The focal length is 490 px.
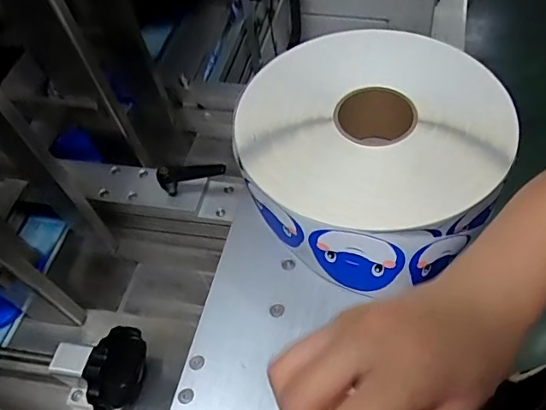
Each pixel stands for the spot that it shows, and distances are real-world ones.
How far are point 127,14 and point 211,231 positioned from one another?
0.795 ft

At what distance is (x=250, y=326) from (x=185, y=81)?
36.3 centimetres

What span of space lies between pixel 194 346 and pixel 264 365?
68 mm

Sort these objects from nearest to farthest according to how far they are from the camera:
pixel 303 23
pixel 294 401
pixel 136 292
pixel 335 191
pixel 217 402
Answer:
pixel 294 401 < pixel 217 402 < pixel 335 191 < pixel 136 292 < pixel 303 23

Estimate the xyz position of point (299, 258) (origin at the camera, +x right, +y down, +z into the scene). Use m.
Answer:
(0.028, 0.053, 0.477)

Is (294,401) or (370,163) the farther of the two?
(370,163)

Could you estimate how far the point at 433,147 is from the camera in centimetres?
43.9

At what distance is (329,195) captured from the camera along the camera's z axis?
44.2cm

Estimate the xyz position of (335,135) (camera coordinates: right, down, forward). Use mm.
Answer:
(61, -63, 466)

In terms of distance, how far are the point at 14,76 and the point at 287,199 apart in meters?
0.410

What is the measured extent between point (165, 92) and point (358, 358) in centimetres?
54.4

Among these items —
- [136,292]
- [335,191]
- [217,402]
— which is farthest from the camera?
[136,292]

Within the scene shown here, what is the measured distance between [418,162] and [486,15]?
223.8 cm

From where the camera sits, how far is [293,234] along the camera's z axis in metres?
0.450

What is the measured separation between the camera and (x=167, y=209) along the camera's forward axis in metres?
0.547

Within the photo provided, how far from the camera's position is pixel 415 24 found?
112.1 cm

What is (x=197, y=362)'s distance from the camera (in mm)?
429

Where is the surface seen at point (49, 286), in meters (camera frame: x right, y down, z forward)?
(-0.197, 0.076, 0.471)

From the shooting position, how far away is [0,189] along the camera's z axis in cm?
53.5

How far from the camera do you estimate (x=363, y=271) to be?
16.90 inches

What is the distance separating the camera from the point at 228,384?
0.410 m

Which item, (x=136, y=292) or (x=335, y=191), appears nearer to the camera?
(x=335, y=191)

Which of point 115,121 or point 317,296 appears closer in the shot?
point 317,296
